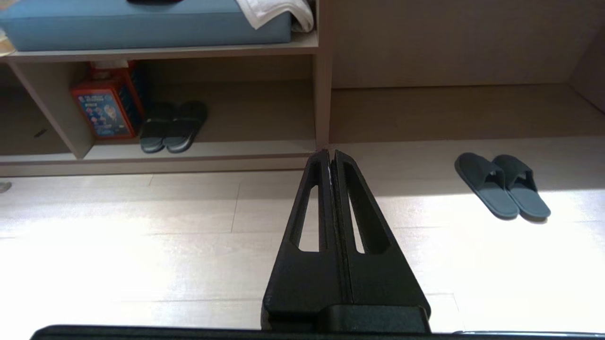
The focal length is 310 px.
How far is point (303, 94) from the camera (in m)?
1.275
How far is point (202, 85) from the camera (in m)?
1.340
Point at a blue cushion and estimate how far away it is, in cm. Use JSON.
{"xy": [47, 25], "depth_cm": 74.5}
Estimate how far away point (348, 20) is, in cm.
122.7
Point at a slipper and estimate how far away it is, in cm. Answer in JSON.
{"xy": [482, 174], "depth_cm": 98.3}
